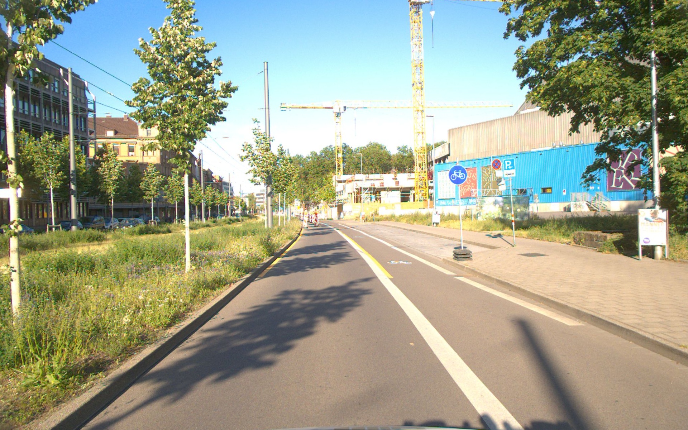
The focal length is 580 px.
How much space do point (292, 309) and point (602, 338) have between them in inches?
177

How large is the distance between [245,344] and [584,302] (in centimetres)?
542

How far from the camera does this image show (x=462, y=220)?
41.6m

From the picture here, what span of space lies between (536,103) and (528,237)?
259 inches

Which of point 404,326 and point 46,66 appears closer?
point 46,66

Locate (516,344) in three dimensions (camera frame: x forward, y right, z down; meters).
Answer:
(6.79, 1.96, 1.49)

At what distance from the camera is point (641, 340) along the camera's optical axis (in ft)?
23.0

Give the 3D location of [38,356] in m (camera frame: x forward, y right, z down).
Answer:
(5.50, -2.96, 1.31)

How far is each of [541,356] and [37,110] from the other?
80084 millimetres

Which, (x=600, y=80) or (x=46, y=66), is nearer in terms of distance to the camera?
(x=46, y=66)

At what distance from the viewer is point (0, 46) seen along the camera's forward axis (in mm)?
5996

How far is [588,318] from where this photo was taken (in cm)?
852

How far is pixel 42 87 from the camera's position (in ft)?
22.4

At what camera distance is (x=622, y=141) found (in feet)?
67.1

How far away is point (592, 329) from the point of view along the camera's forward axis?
7650mm

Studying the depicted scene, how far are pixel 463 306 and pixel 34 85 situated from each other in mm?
6833

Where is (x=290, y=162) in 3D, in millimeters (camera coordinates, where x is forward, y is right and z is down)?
(42876, -4362, -3450)

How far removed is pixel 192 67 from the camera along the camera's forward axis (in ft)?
43.7

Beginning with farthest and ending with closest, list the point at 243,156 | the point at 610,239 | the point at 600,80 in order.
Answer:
the point at 243,156 > the point at 610,239 > the point at 600,80

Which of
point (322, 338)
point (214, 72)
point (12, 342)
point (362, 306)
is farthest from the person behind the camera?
point (214, 72)

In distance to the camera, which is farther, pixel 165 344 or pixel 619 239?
pixel 619 239

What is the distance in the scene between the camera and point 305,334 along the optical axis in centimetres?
730

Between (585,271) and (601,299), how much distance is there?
12.9 feet
